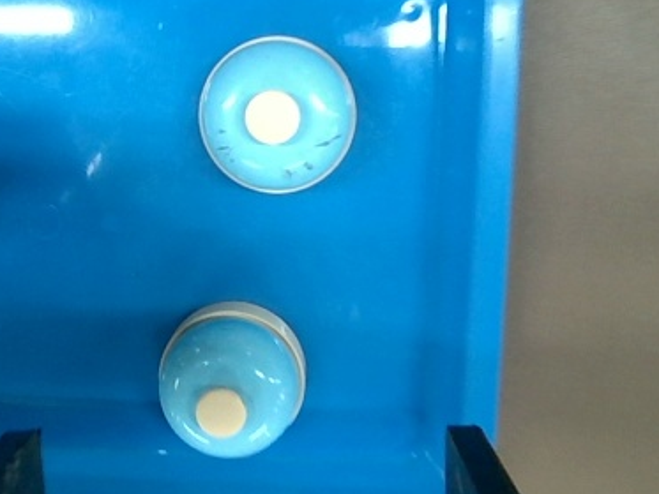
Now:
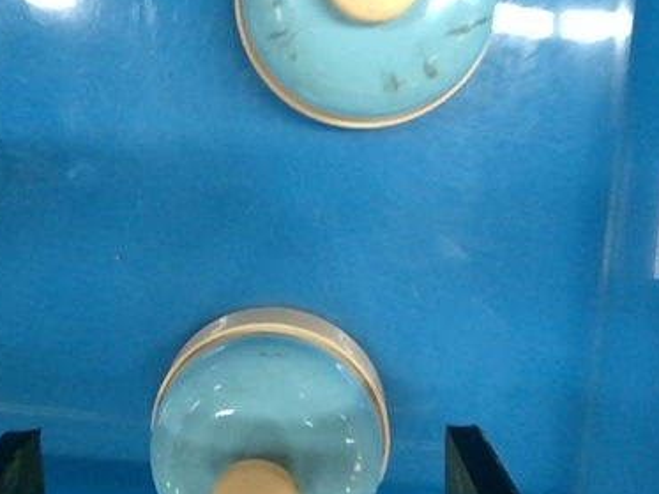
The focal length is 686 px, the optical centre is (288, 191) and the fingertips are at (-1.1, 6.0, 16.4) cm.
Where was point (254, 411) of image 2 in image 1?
[219, 362]
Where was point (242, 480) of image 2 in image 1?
[212, 400]
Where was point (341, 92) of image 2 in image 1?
[261, 177]
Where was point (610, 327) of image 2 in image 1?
[434, 302]
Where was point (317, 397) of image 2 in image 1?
[257, 353]
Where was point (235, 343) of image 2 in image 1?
[208, 323]
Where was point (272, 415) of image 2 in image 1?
[230, 364]
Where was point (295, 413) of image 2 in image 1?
[244, 362]
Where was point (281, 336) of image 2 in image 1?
[235, 318]
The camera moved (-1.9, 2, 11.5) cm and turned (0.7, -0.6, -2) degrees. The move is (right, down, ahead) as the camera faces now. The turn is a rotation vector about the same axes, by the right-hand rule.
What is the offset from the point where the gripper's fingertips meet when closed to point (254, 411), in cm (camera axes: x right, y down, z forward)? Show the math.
Same point in image 1: (219, 362)
Lens distortion: small
Corrected for the turn = (219, 362) rotated by (-0.7, 0.6, 2) degrees = (220, 368)
Disparity in y = 368 - 411 = -43 px
Pixels from centre = 368 - 191 = 177 px
Depth = (focal length * move down - pixels from centre * move ahead) / disparity = (686 * 2 - 177 * 11.5) / (-43) = (1372 - 2035.5) / (-43) = -663.5 / (-43) = 15.4 cm
Right of the camera = (x - centre x) * depth / focal length = (254 - 288) * 15.4 / 686 = -0.8 cm
Down from the camera = (y - centre y) * depth / focal length = (411 - 191) * 15.4 / 686 = 4.9 cm
Offset = (right, down, depth) - fingertips = (-0.8, 4.9, 15.4) - (-1.1, 6.0, 16.4) = (0.3, -1.1, -1.0) cm
Is that point where the fingertips would close? maybe
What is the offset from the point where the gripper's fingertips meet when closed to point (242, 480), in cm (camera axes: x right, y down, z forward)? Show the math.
Same point in image 1: (212, 400)
Lens distortion: small
Corrected for the turn = (212, 400) rotated by (-0.7, 0.6, 2) degrees = (212, 406)
Disparity in y = 406 - 480 = -74 px
Pixels from centre = 406 - 191 = 215 px
Depth = (focal length * move down - pixels from centre * move ahead) / disparity = (686 * 2 - 215 * 11.5) / (-74) = (1372 - 2472.5) / (-74) = -1100.5 / (-74) = 14.9 cm
Right of the camera = (x - centre x) * depth / focal length = (242 - 288) * 14.9 / 686 = -1.0 cm
Down from the camera = (y - centre y) * depth / focal length = (480 - 191) * 14.9 / 686 = 6.3 cm
Offset = (right, down, depth) - fingertips = (-1.0, 6.3, 14.9) - (-1.1, 6.0, 16.4) = (0.1, 0.3, -1.5) cm
Is that point where the fingertips would close? yes
